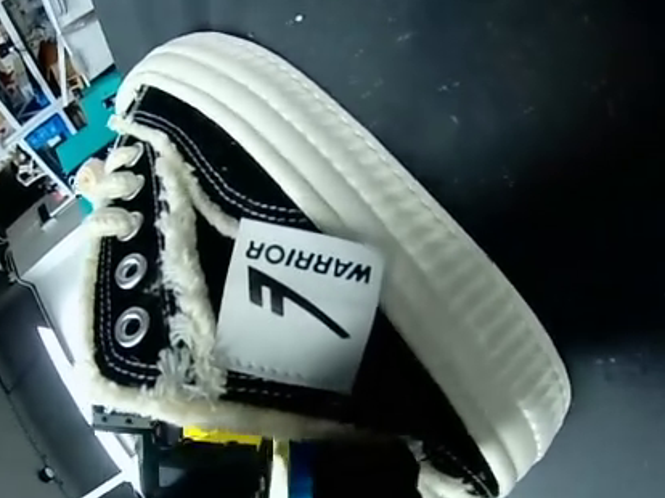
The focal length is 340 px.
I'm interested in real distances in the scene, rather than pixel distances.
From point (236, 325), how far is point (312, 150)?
5.2 cm

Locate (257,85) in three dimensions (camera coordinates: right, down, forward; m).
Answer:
(-0.022, -0.053, 0.098)

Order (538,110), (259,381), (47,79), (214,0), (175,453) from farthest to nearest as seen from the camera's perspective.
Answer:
(47,79) → (175,453) → (214,0) → (259,381) → (538,110)

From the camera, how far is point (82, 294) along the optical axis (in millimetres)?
83

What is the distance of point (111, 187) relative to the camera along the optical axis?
0.103m

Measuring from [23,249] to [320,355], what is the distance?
3425 mm

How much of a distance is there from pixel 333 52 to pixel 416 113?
1.19 inches

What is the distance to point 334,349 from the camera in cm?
7.8

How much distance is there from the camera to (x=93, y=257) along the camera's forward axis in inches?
3.56

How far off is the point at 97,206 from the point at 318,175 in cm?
8.7

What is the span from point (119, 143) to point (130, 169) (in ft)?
0.071

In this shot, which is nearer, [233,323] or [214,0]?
[233,323]

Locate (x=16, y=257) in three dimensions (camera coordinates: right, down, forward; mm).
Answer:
(-2825, 3, 2060)

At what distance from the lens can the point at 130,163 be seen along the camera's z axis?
0.109 metres

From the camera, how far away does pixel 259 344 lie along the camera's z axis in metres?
0.078

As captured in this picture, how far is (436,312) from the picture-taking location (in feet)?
0.262

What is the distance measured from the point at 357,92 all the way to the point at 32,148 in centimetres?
236.9

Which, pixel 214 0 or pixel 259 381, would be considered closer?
pixel 259 381

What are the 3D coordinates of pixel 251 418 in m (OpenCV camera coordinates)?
(-0.018, 0.040, 0.071)

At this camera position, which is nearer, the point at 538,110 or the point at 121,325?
the point at 538,110

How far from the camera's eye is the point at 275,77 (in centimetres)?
9.9

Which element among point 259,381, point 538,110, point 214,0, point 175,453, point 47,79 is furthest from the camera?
point 47,79

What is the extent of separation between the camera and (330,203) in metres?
0.088
